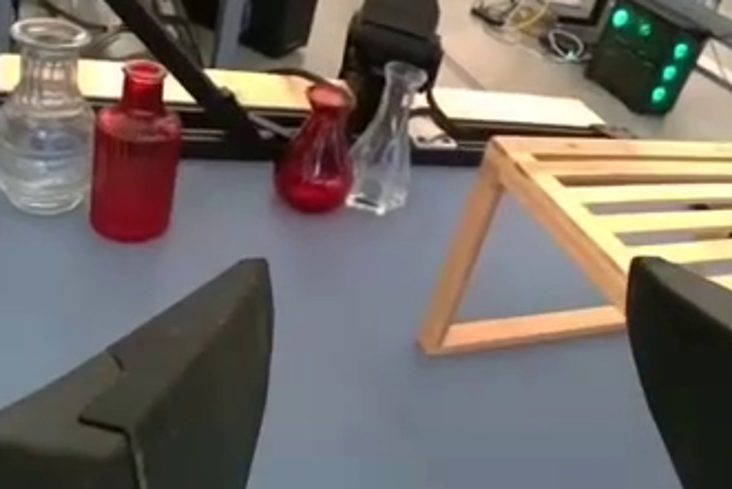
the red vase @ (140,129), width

5.6 cm

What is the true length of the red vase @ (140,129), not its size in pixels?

12.9 cm

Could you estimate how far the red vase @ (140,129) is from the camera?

48.6 cm

